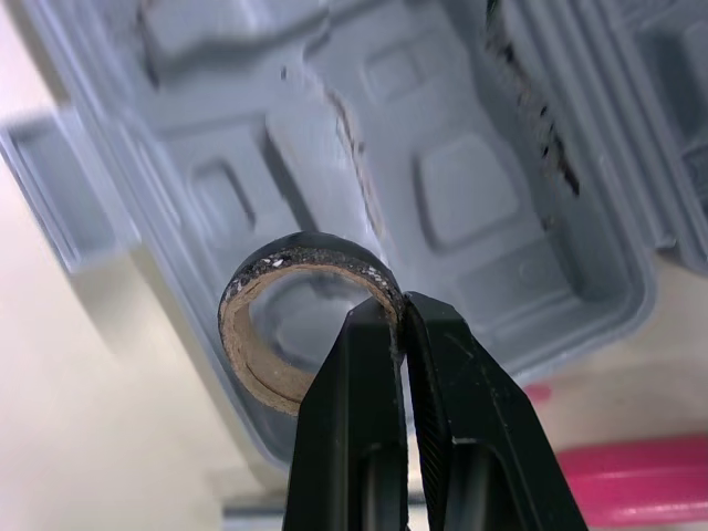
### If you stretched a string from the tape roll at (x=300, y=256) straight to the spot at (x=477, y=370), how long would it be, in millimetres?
~37 mm

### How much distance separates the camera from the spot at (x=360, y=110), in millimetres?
~125 mm

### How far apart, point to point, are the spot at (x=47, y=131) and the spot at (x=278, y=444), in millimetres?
~107 mm

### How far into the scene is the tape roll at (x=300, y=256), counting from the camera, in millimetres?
~81 mm

